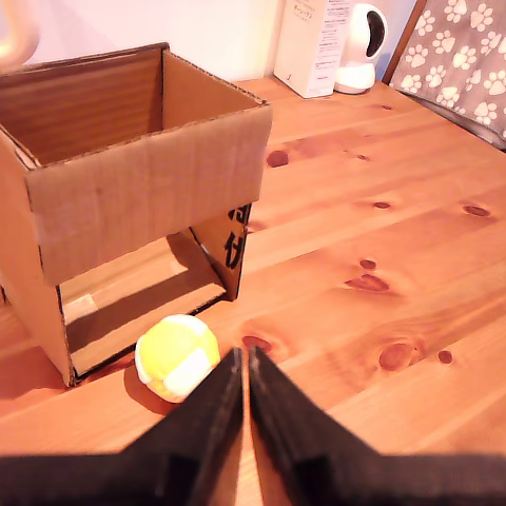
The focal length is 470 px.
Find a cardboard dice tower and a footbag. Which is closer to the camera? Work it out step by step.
Cardboard dice tower: pixel (149, 195), depth ≈ 26.6 cm
Footbag: pixel (177, 357), depth ≈ 31.2 cm
Comparison: 26.6 < 31.2
Answer: cardboard dice tower
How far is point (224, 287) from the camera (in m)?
0.397
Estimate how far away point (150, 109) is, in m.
0.344
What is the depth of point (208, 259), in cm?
40.0
